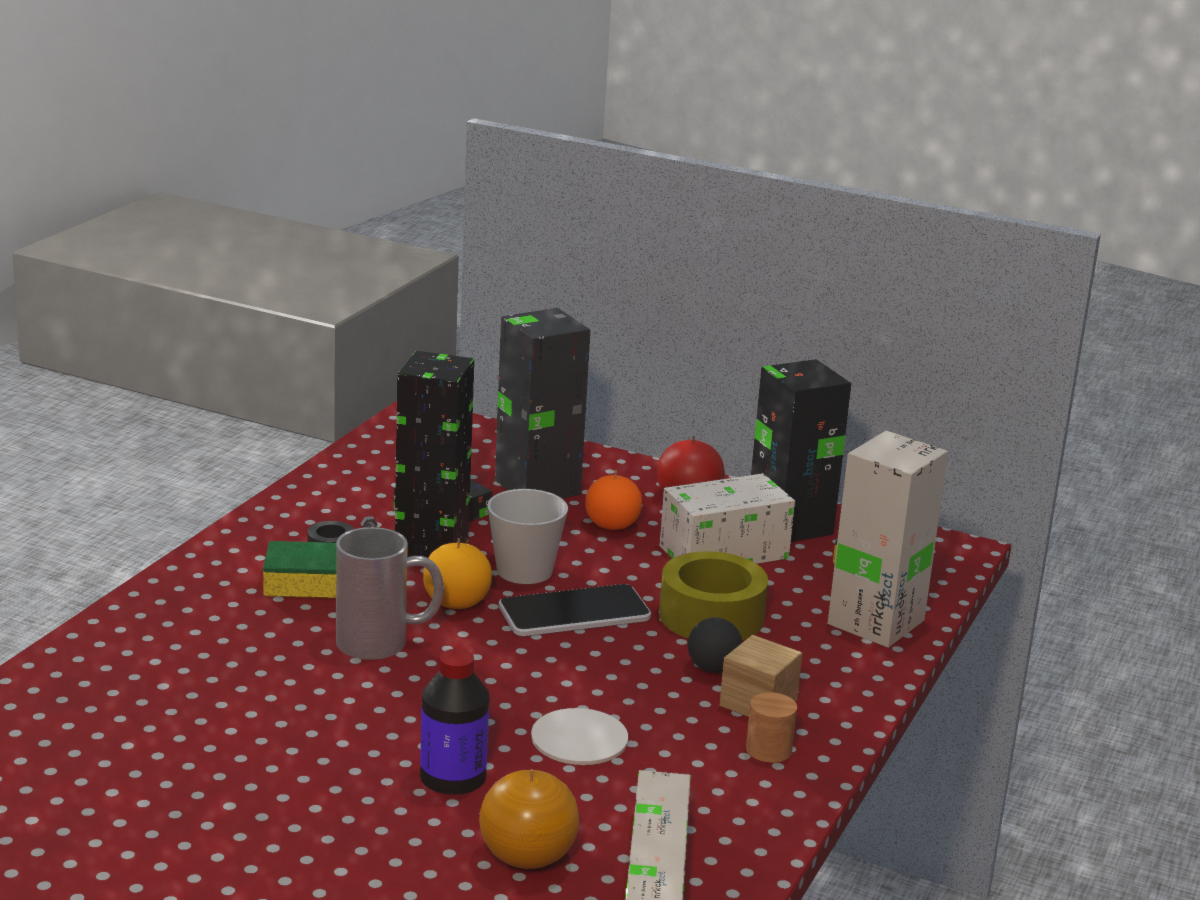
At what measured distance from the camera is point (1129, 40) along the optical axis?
492.3 cm

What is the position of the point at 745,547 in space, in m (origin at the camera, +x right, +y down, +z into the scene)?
(0.158, 0.106, 2.199)

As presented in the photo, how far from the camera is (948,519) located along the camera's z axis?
98.83 inches

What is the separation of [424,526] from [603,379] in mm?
561

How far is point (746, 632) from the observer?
206.0 centimetres

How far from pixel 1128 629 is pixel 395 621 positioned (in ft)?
5.84

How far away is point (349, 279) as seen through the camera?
4009 millimetres

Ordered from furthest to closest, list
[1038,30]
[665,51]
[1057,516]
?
1. [665,51]
2. [1038,30]
3. [1057,516]

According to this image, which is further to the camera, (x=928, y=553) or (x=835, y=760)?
(x=928, y=553)

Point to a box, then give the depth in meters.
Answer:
(433, 451), 2.113 meters

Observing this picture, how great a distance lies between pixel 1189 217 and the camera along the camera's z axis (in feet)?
16.33

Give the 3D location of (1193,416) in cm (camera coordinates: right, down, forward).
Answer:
(124.8, -7.0, 424.6)

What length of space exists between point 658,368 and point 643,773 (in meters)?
0.93

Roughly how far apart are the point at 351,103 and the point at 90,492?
1.63m

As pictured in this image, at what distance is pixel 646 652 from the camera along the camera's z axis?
2027mm

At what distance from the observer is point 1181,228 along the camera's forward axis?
499.7 centimetres

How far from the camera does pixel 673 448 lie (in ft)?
7.61

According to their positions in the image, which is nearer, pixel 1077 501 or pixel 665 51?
pixel 1077 501
